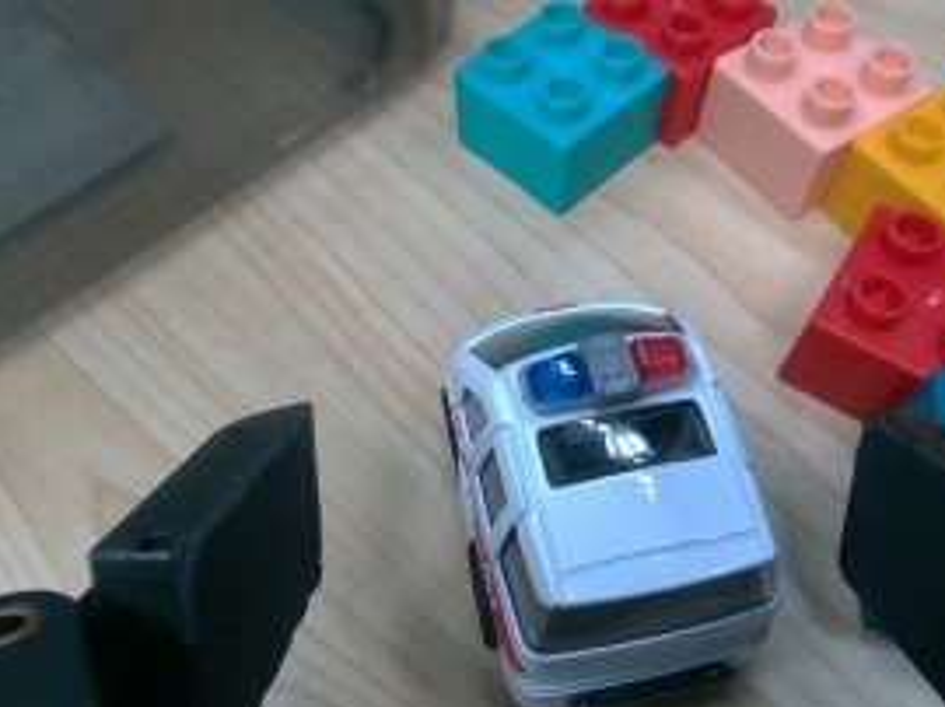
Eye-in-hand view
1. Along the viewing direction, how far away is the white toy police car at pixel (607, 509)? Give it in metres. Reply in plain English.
The z-distance from the camera to the white toy police car at pixel (607, 509) is 0.090m.
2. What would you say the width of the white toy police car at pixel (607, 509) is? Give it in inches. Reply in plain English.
Width-wise, the white toy police car at pixel (607, 509) comes in at 1.5in.
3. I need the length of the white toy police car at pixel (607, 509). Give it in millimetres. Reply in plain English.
From one end to the other, the white toy police car at pixel (607, 509) is roughly 57mm.
